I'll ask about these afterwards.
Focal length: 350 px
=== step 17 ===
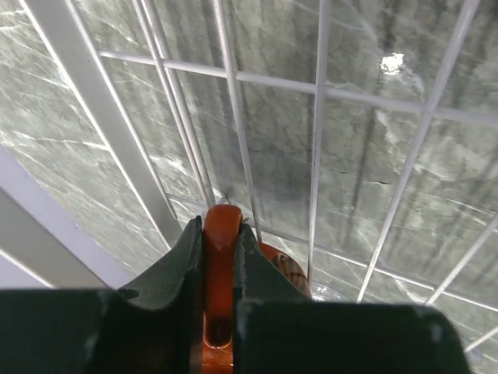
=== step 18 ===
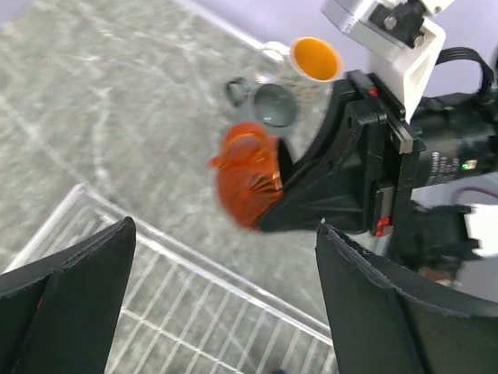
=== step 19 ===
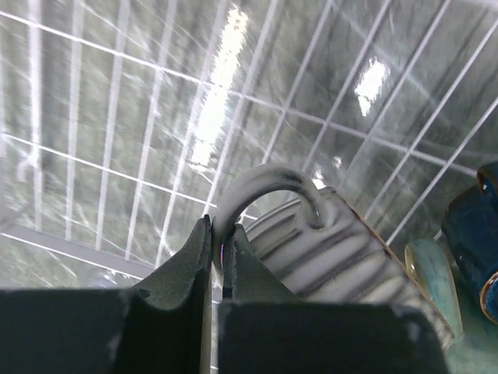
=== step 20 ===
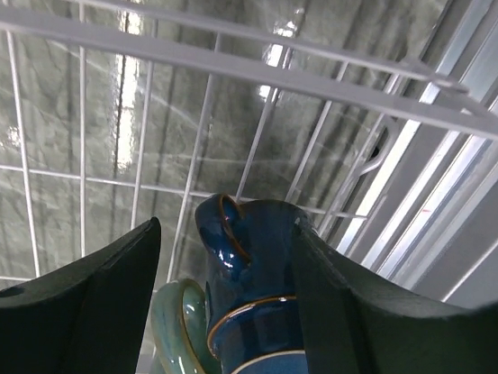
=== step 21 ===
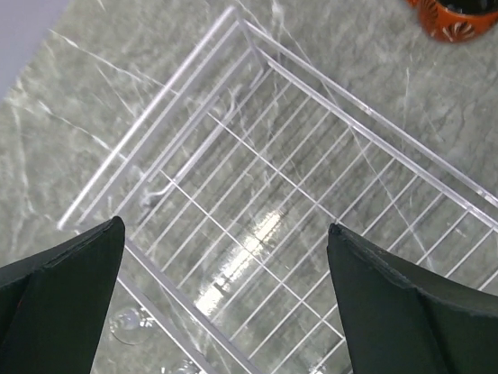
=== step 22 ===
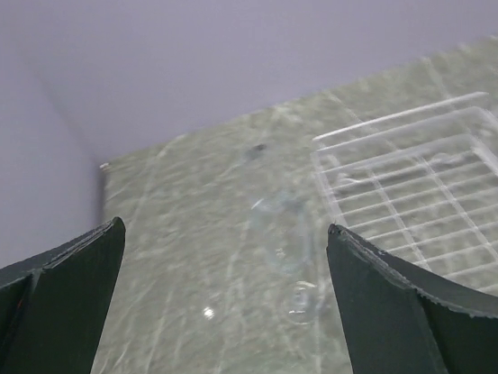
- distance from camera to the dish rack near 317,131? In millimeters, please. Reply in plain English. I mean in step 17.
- The depth of the dish rack near 317,131 is 164 mm.
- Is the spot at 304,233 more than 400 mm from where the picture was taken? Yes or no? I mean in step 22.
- Yes.
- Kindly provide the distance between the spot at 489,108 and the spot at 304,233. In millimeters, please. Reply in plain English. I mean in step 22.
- The spot at 489,108 and the spot at 304,233 sit about 437 mm from each other.
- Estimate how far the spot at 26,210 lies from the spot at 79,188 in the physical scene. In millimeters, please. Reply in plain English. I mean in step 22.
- Straight-line distance, the spot at 79,188 to the spot at 26,210: 188 mm.
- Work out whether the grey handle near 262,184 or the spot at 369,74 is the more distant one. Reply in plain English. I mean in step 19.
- When the grey handle near 262,184 and the spot at 369,74 are compared by camera distance, the farther is the spot at 369,74.
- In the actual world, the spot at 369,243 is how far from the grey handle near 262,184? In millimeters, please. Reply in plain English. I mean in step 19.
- The distance from the spot at 369,243 to the grey handle near 262,184 is 47 mm.
